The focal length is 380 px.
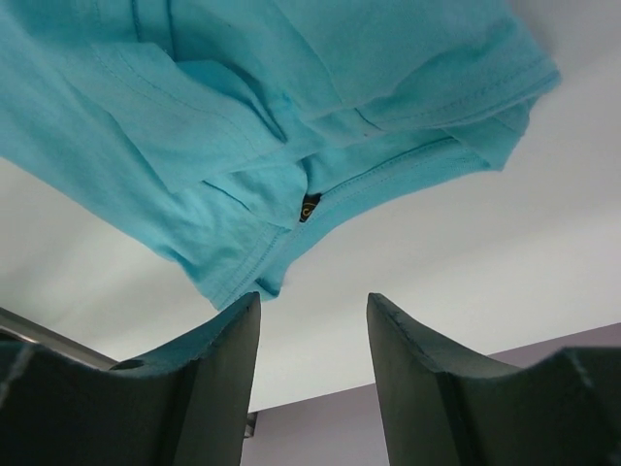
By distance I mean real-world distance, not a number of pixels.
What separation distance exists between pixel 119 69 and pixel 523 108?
16.1 centimetres

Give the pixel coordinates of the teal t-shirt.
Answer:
[194, 98]

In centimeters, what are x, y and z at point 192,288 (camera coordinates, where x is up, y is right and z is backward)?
(-4.2, -9.7, -30.0)

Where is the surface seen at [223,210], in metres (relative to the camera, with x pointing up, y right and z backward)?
(0.014, -0.052, -0.215)

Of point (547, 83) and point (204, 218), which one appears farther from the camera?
point (204, 218)

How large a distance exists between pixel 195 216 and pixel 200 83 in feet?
0.307

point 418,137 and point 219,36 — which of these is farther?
point 418,137

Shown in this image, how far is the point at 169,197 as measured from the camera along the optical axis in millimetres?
212

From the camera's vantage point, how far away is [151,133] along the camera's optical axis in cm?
16.9

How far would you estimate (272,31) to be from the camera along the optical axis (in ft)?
0.419

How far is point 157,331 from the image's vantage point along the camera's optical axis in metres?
0.359

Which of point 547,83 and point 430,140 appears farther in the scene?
point 430,140

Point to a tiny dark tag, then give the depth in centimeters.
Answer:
(310, 207), 20.8 centimeters

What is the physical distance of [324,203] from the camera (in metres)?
0.209

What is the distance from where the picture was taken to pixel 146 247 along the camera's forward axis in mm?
261

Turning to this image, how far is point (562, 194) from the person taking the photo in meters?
0.204

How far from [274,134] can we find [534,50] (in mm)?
103

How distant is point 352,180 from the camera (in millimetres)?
199

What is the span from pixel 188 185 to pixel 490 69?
0.147m
